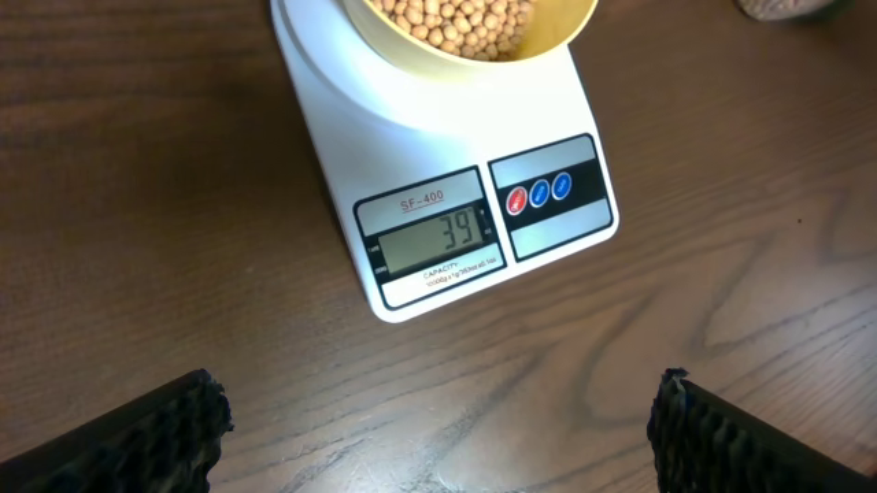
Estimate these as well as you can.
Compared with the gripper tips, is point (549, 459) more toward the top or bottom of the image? Bottom.
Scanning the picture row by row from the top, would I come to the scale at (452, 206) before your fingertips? Yes.
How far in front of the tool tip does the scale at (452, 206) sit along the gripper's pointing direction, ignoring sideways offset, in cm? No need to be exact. 14 cm.
